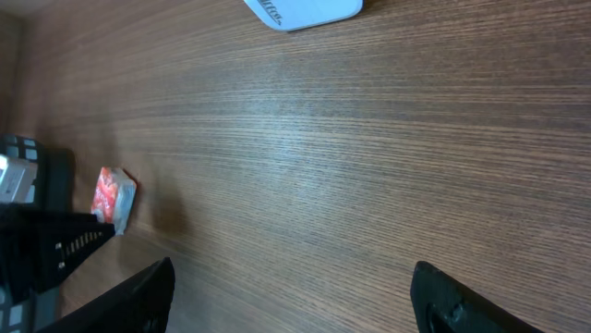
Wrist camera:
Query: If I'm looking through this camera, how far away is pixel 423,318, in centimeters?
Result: 8.6
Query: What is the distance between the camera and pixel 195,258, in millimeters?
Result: 309
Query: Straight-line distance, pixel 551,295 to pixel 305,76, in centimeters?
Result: 21.3
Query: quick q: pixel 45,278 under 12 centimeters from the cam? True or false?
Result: False
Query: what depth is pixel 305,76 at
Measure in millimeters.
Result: 252
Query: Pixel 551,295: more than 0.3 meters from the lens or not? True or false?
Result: False
